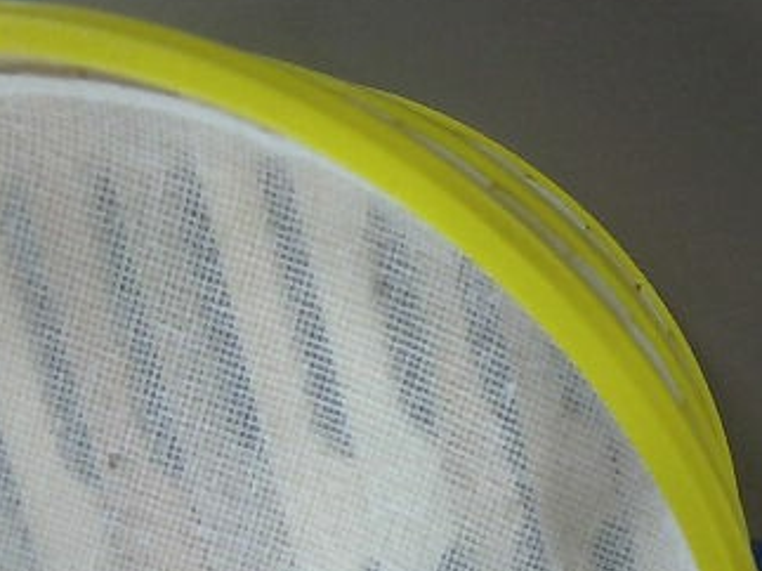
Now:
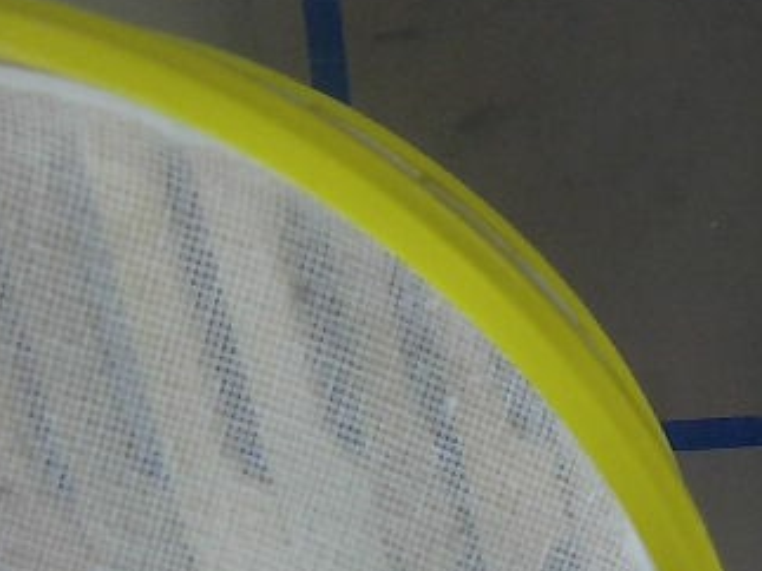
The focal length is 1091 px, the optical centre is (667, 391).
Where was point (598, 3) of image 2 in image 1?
out of view
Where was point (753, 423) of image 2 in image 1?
out of view
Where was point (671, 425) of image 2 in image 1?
out of view
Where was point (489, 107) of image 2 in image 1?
out of view
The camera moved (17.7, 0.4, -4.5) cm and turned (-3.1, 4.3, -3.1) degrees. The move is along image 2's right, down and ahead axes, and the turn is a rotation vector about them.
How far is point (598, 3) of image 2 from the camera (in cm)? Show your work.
Match in image 1: out of view, so can't triangulate
Depth by eye ≈ 30.0 cm
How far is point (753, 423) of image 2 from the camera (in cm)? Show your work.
Match in image 1: out of view, so can't triangulate
Depth by eye ≈ 33.5 cm
